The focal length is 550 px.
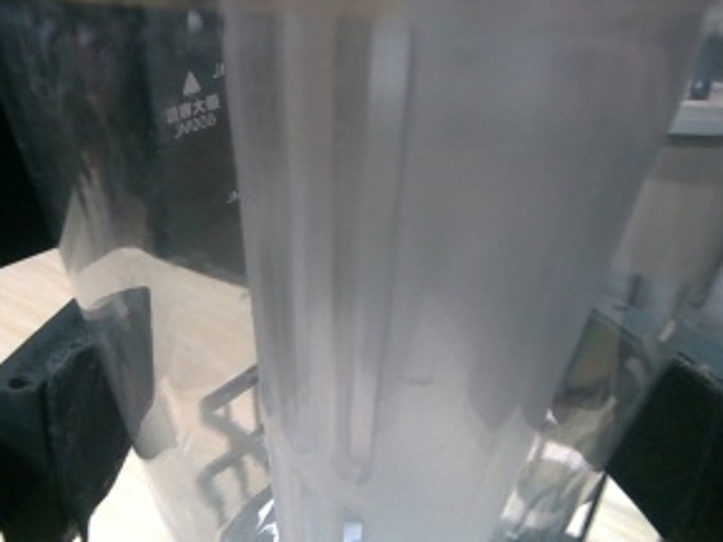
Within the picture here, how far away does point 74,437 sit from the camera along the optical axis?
65mm

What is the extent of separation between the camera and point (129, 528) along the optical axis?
0.286 metres

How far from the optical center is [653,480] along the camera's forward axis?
0.079m

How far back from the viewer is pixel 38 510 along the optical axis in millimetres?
62

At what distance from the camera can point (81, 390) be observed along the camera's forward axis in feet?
0.221

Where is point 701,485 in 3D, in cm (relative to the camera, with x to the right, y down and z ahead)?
(4.2, 2.7, 7.3)

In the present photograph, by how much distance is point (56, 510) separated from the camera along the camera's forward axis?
63 millimetres

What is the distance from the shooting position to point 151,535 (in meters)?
0.283

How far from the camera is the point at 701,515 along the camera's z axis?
0.241 ft

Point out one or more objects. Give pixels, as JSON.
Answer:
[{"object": "container", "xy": [400, 222]}]
